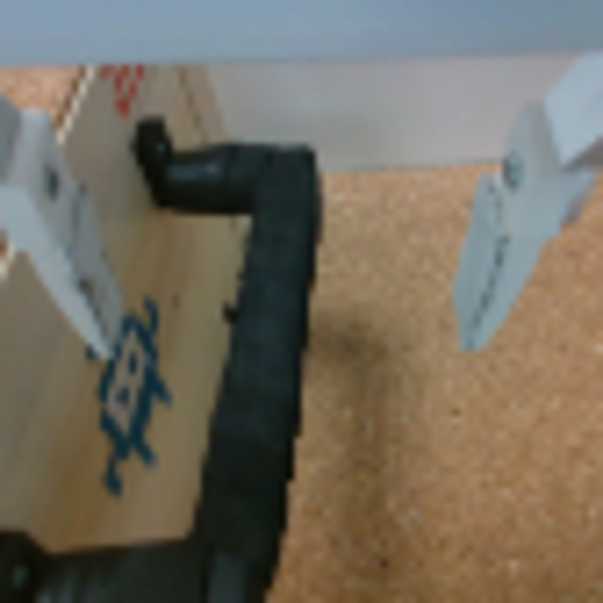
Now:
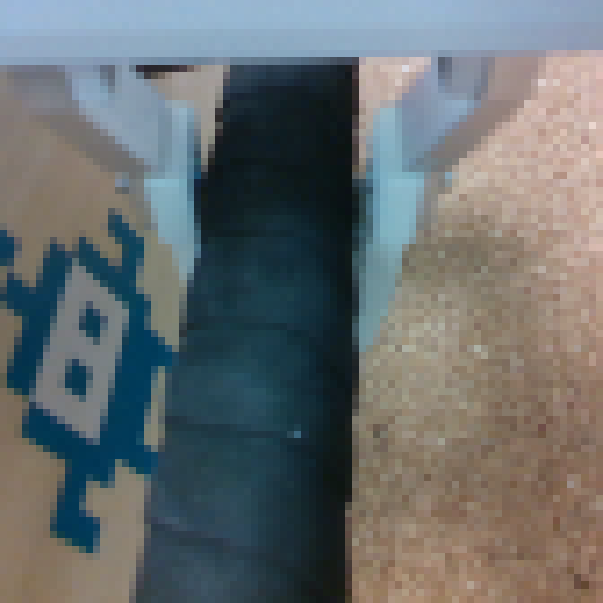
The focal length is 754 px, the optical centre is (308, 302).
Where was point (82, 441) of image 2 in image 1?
[121, 433]
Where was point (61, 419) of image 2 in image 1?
[115, 419]
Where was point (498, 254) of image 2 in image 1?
[368, 350]
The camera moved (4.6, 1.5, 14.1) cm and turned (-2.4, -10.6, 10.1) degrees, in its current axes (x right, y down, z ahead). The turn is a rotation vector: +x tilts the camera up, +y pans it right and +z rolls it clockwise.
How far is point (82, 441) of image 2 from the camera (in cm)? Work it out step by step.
Same point in image 1: (121, 433)
Lens distortion: small
With the camera's turn undone = (121, 433) rotated by (2.4, 10.6, -10.1) degrees = (286, 416)
Parallax in x = 286 − 82 = 204 px
Pixels from centre = 286 − 308 = -22 px
Depth = (focal length × move right − pixels from centre × move ahead) / parallax = (754 × 4.6 − (-22) × 14.1) / 204 = (3468.4 − (-310.2)) / 204 = 3778.6 / 204 = 18.5 cm
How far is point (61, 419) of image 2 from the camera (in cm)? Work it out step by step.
Same point in image 1: (115, 419)
Lens distortion: small
With the camera's turn undone = (115, 419) rotated by (2.4, 10.6, -10.1) degrees = (278, 403)
Parallax in x = 278 − 61 = 217 px
Pixels from centre = 278 − 308 = -30 px
Depth = (focal length × move right − pixels from centre × move ahead) / parallax = (754 × 4.6 − (-30) × 14.1) / 217 = (3468.4 − (-423)) / 217 = 3891.4 / 217 = 17.9 cm
